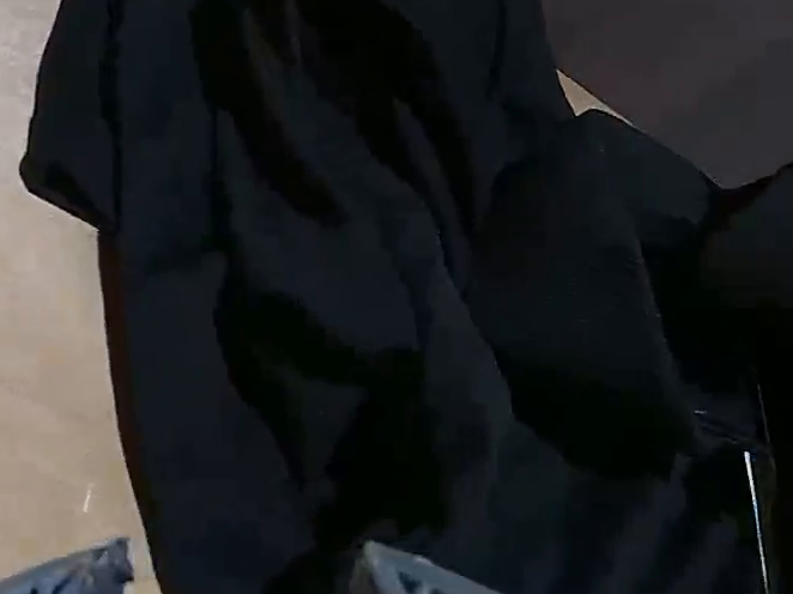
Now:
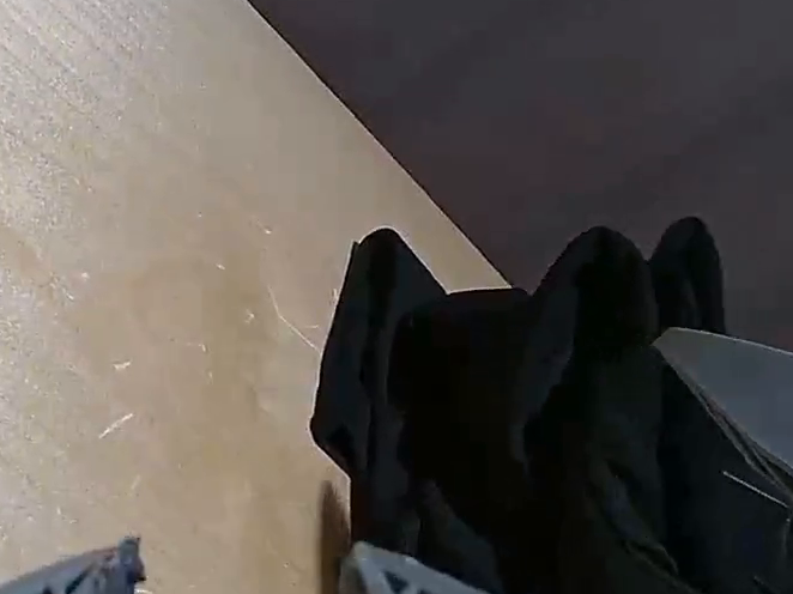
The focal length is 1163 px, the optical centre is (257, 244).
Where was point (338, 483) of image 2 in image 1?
[63, 260]
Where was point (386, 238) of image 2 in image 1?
out of view
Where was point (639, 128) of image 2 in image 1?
out of view
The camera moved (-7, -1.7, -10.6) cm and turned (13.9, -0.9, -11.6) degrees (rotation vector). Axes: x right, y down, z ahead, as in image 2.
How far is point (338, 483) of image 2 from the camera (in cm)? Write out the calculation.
Same point in image 1: (63, 260)
Lens distortion: small
Without the rotation = (63, 260) rotated by (-13.9, 0.9, 11.6) degrees = (48, 507)
Parallax in x = 48 - 338 = -290 px
Pixels from centre = 48 - 257 = -209 px
Depth = (focal length * move right - pixels from centre * move ahead) / parallax = (1163 * (-7) - (-209) * (-10.6)) / (-290) = (-8141 - 2215.4) / (-290) = -10356.4 / (-290) = 35.7 cm
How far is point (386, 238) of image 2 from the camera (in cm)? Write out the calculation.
Same point in image 1: out of view, so can't triangulate
Depth by eye ~ 44.0 cm
